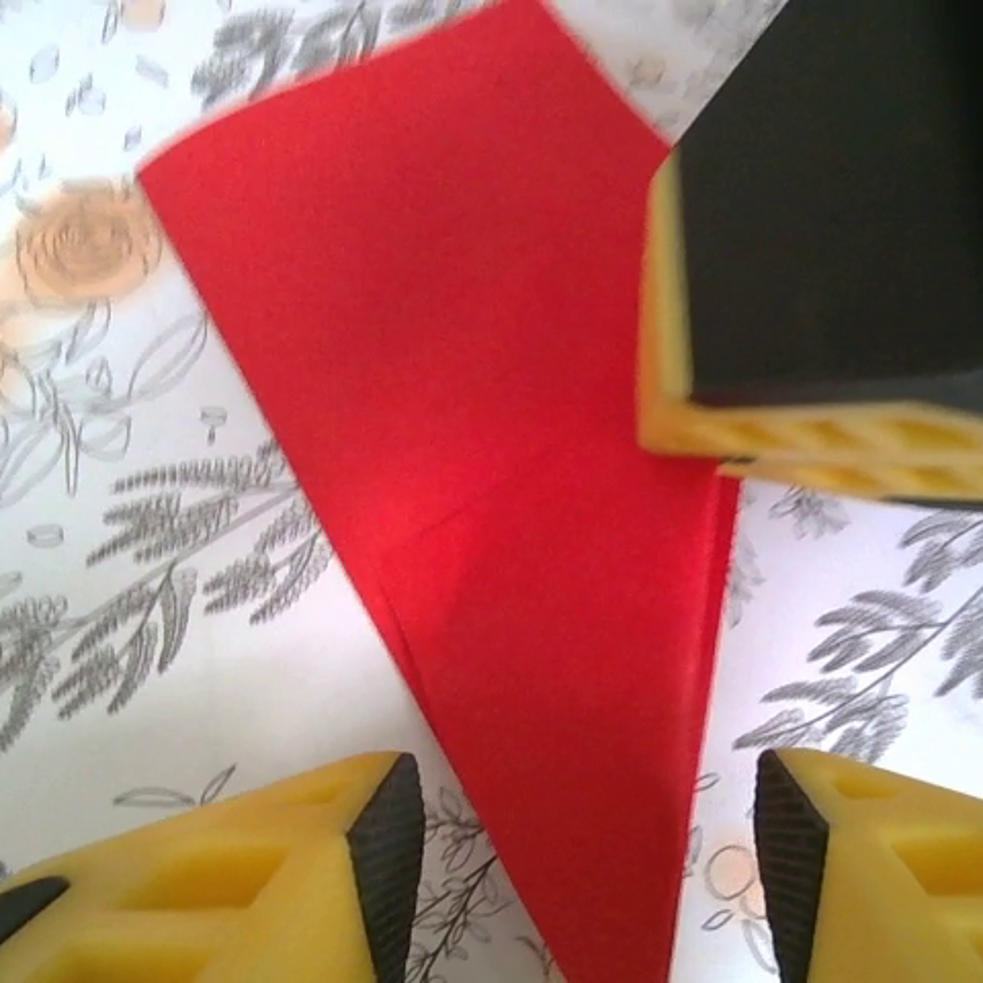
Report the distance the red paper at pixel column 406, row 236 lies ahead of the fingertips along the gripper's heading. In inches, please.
4.2 inches
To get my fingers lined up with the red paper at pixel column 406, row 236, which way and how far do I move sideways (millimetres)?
left by 38 millimetres
